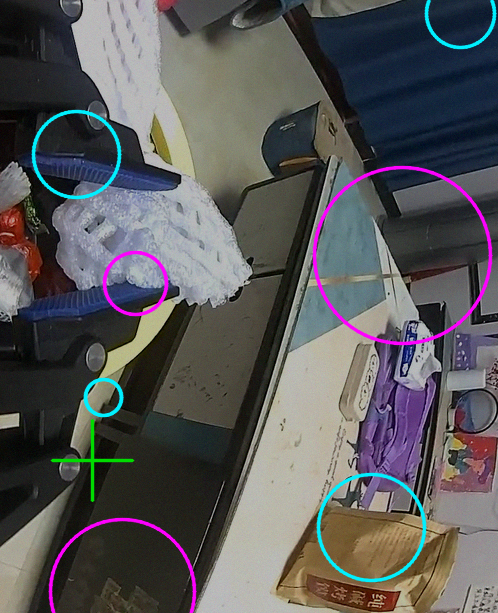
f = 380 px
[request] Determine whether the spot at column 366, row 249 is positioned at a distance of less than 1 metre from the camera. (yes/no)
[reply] Yes
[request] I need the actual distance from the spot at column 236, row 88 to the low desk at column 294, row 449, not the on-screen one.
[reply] 1.206 metres
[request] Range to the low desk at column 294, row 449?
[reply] 0.545 metres
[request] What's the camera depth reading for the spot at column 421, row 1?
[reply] 1.205 metres
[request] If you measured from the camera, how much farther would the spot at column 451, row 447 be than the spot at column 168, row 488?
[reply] 1.048 metres
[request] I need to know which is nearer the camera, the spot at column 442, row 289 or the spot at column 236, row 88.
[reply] The spot at column 236, row 88
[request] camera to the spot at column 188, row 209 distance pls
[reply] 0.129 metres
